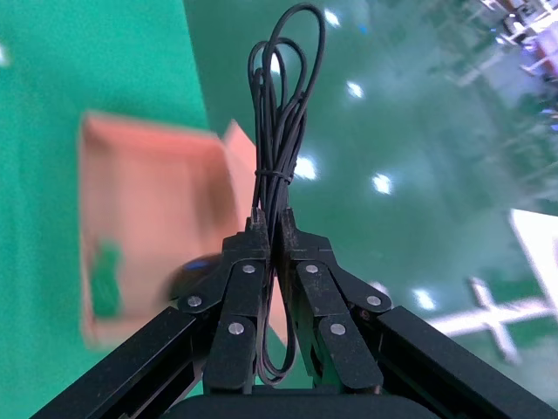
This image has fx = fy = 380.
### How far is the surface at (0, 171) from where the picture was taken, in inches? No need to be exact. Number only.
14

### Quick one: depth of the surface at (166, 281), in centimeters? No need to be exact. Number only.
41

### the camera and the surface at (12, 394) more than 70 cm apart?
No.

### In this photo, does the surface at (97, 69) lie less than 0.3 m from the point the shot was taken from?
No.

